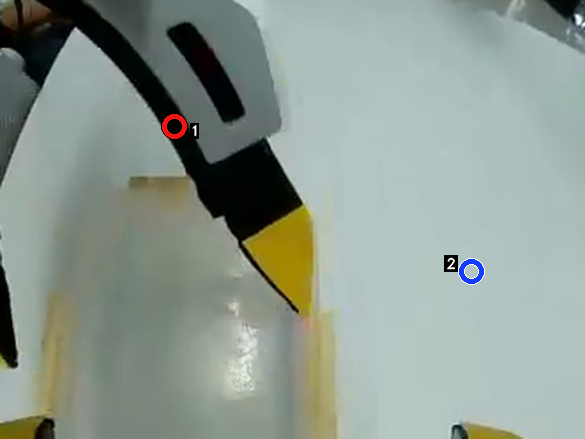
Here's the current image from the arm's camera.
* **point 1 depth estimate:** 9 cm.
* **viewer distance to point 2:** 25 cm.
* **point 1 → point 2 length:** 24 cm.
